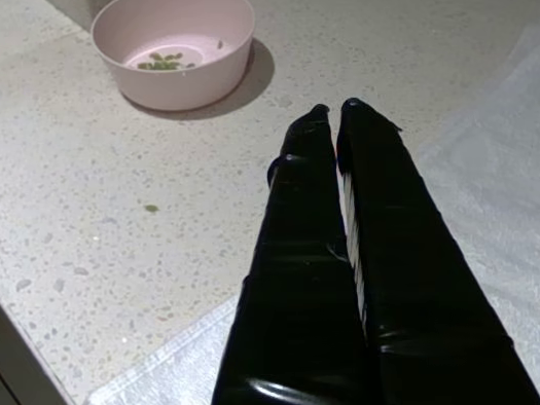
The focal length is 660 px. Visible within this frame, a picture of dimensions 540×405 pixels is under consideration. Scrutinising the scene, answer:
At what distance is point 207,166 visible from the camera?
44.3 centimetres

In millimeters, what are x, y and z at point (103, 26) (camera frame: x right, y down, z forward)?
(-125, -132, 492)

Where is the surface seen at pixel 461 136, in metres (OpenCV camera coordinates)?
(0.127, -0.044, 0.438)

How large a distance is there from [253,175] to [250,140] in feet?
0.111

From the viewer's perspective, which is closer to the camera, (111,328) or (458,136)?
(111,328)

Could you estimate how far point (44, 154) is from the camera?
0.459 metres

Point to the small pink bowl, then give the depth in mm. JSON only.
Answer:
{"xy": [174, 82], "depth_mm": 446}

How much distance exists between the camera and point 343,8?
1.848 feet

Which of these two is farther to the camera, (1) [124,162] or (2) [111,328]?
(1) [124,162]

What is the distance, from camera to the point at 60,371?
34.9cm

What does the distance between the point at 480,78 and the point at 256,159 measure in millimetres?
184

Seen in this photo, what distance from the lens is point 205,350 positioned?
1.118ft

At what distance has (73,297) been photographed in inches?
14.92

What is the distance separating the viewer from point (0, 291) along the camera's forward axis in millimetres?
384

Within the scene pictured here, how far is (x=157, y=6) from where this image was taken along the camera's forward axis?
524 millimetres

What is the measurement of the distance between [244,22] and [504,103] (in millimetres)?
201

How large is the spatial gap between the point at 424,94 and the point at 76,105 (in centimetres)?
25.7
